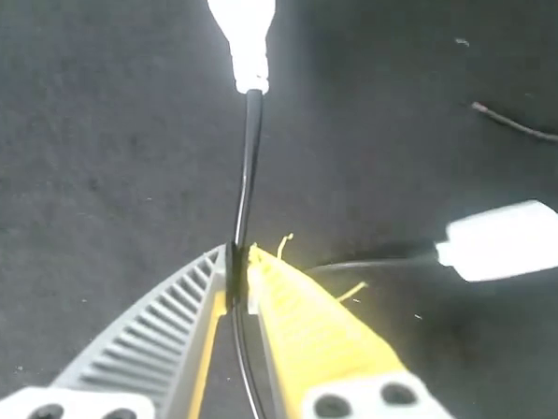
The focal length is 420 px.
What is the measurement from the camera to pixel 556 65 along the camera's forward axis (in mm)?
192

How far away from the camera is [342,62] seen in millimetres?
188

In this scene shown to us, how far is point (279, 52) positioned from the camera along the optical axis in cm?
18.6

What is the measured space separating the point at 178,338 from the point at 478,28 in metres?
0.178

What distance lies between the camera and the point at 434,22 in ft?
0.601

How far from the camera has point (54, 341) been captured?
0.242m

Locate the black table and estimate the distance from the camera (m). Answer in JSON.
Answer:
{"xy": [100, 150], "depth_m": 0.200}

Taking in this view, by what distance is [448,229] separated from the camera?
0.731 ft

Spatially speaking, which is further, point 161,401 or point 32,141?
point 32,141

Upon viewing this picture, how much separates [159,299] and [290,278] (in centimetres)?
3.6

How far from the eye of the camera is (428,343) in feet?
0.823

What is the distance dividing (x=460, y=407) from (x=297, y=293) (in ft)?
0.706

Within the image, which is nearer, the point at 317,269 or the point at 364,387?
the point at 364,387

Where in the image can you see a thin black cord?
(250, 160)

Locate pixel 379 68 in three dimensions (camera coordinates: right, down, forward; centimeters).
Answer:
(4.5, -6.3, 19.0)

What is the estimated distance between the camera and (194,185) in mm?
209

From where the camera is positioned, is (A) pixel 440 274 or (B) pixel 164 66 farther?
(A) pixel 440 274

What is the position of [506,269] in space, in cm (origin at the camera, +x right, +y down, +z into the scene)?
(12.2, 3.2, 23.1)

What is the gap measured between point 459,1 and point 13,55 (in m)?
0.193
